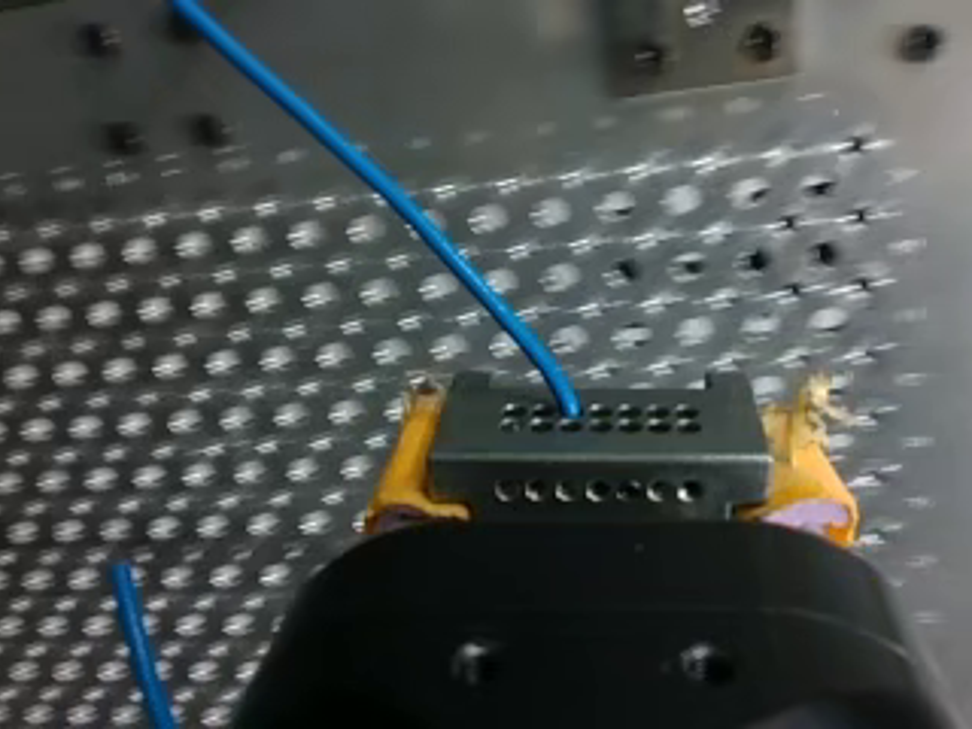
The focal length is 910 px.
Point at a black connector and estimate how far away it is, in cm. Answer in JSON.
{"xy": [593, 472], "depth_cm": 11.6}
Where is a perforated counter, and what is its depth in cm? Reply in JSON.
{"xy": [183, 378], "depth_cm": 31.6}
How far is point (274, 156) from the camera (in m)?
0.289
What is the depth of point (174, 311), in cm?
31.0
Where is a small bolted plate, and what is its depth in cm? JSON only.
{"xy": [700, 37], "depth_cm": 25.4}
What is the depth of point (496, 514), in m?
0.120
